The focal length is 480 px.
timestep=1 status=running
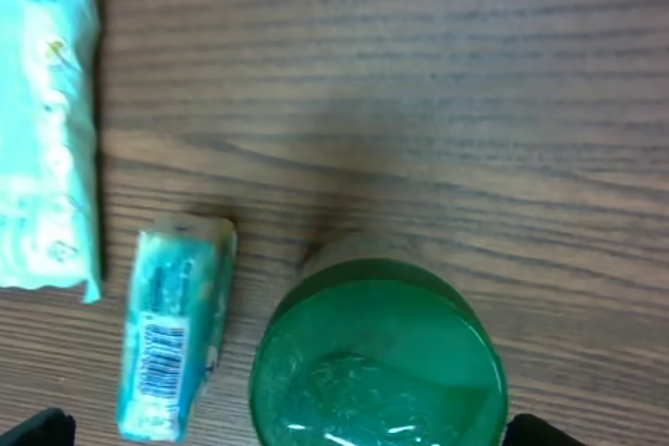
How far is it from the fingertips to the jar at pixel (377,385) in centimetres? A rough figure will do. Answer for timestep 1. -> 3 centimeters
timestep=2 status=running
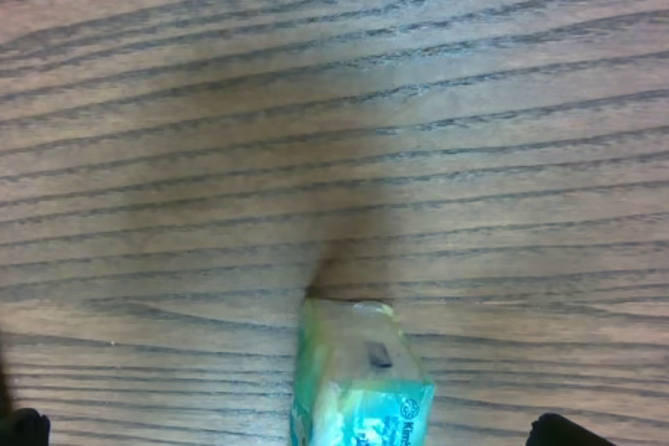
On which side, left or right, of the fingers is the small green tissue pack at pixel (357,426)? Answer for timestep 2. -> right
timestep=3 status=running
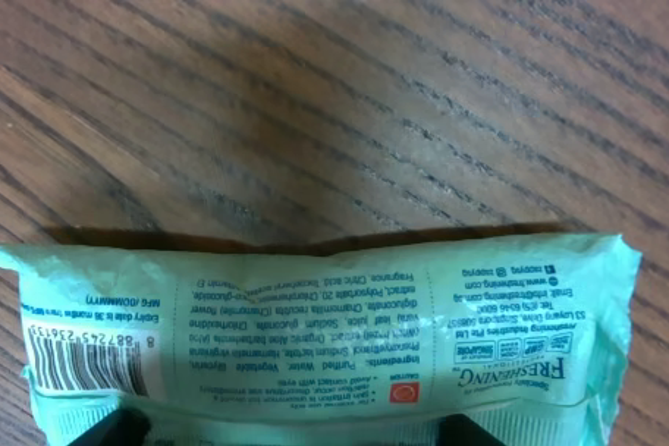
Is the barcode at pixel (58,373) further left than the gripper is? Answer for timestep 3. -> yes
